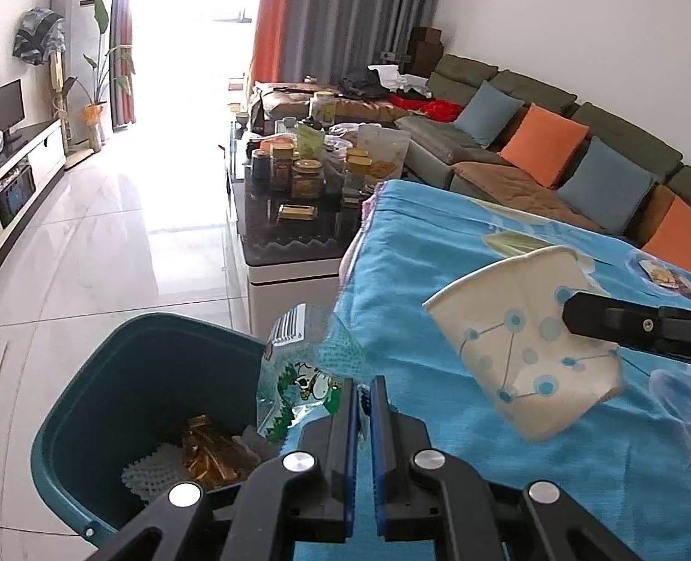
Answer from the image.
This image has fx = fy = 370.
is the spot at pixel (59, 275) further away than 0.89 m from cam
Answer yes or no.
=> yes
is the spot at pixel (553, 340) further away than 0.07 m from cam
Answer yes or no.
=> yes
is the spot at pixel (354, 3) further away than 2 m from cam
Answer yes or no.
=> yes
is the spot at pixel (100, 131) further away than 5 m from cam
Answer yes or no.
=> no
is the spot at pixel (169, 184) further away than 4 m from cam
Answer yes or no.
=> no
